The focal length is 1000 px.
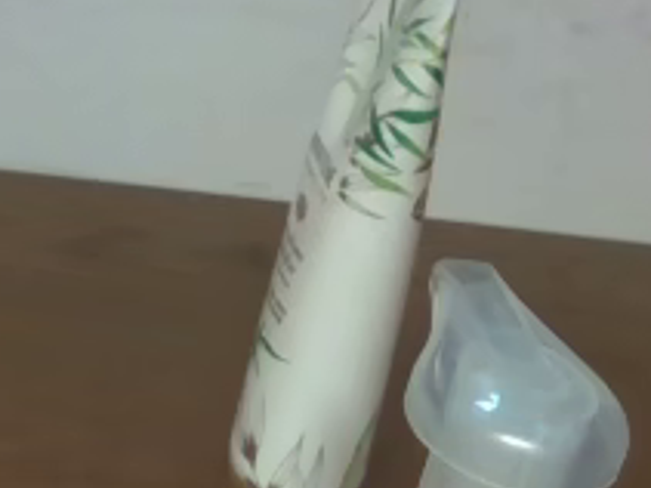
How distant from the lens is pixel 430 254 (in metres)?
0.606

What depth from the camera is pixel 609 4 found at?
614 millimetres

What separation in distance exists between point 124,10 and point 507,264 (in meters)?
0.268

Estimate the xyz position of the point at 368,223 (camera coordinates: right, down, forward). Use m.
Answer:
(0.011, -0.005, 0.291)

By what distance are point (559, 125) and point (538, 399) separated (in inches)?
19.92

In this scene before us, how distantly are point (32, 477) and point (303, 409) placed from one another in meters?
0.112

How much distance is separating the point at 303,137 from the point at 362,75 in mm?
332

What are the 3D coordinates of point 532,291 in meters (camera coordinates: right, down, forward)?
(0.115, 0.028, 0.589)

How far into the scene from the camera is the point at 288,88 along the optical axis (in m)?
0.603

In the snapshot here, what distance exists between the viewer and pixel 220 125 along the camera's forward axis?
1.988ft

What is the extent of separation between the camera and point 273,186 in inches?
24.86

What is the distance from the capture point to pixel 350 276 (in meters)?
0.299

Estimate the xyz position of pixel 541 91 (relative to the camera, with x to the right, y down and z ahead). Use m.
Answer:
(0.126, -0.090, 0.632)

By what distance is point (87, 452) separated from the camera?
0.375 m

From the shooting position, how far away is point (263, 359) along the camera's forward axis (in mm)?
326

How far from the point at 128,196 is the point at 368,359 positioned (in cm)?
31.9

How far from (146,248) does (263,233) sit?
77 mm

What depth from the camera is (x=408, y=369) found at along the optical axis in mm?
486
